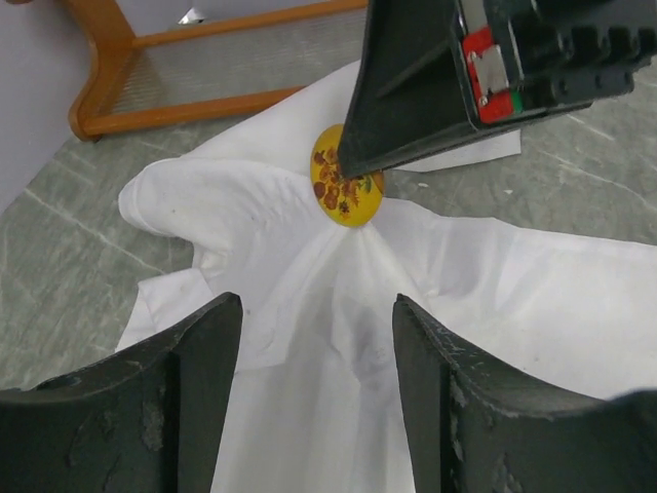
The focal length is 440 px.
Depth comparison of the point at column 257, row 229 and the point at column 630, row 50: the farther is the point at column 257, row 229.
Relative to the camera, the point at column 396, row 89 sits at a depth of 14.4 centimeters.
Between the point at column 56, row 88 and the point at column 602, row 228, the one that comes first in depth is the point at column 602, row 228.
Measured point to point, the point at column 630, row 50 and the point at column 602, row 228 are 23.2 centimeters apart.
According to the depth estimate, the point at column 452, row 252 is 31.8 centimeters from the camera.
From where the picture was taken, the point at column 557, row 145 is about 36.2 centimeters away.
